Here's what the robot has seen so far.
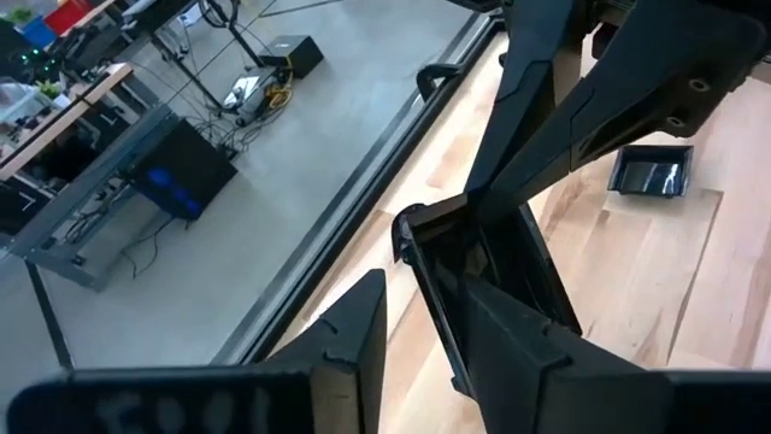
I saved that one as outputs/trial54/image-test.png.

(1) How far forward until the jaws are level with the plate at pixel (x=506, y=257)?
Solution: approximately 0.9 inches
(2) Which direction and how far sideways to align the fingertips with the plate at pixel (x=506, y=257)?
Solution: right: 1.2 inches
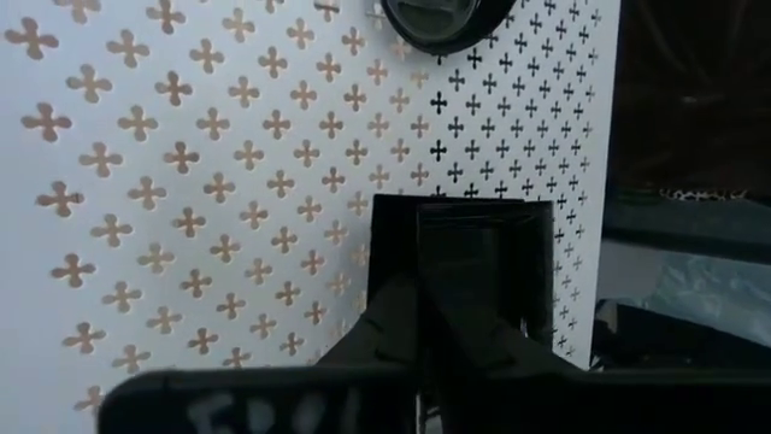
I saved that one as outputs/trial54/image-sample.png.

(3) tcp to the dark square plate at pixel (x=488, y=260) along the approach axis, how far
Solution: approximately 0.8 inches
